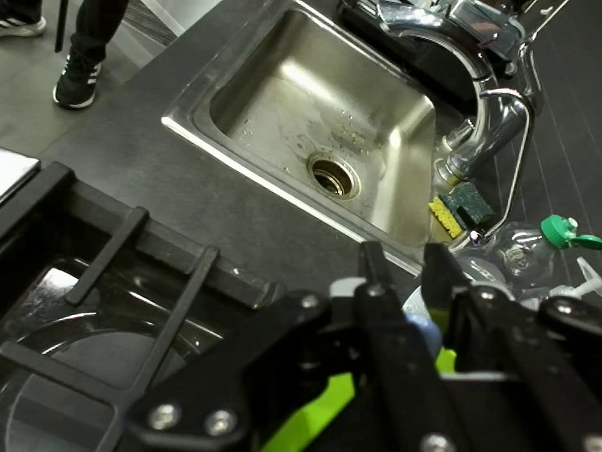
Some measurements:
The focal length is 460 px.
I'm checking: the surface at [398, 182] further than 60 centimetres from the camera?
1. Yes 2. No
1.

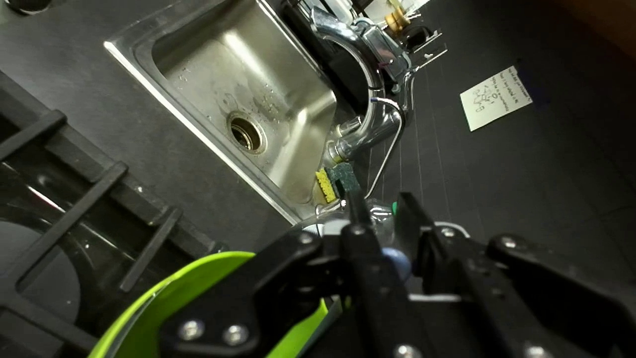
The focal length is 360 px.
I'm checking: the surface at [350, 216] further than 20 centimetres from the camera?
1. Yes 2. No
2.

